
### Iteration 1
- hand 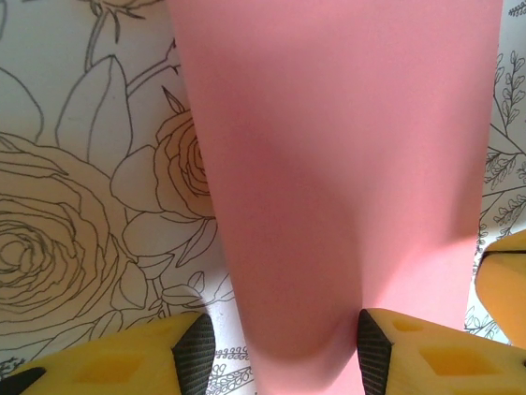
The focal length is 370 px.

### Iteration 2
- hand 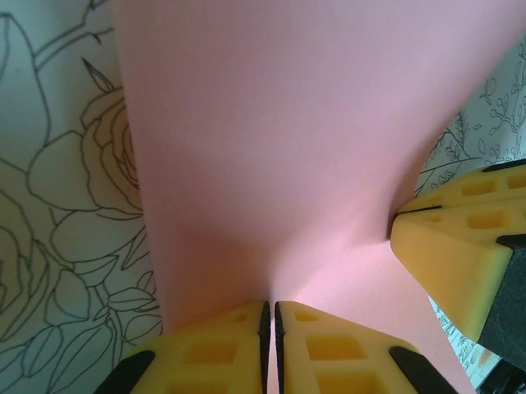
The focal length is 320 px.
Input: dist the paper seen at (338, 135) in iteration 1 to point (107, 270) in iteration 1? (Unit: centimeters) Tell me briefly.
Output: Roughly 5.9 centimeters in a straight line.
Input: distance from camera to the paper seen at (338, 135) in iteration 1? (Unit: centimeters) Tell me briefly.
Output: I'd estimate 8.4 centimeters.
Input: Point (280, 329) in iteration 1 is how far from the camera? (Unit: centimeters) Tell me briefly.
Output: It's about 9.8 centimeters away.
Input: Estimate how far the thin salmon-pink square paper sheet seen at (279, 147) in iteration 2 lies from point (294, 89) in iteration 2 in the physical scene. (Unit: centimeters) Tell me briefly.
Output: Roughly 1.4 centimeters.
